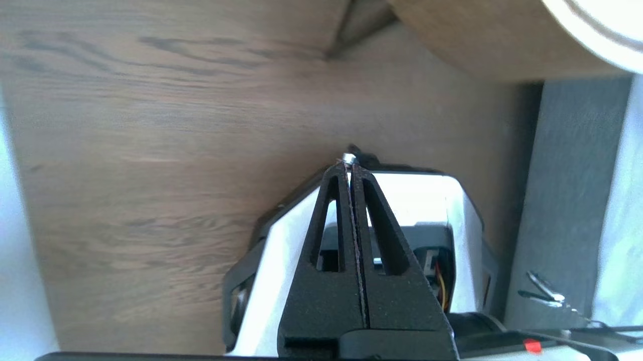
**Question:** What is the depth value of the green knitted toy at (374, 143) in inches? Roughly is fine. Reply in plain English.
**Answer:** I can't tell, because I don't see any green knitted toy.

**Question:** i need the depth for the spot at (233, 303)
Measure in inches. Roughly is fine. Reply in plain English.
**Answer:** I'd say 24 inches.

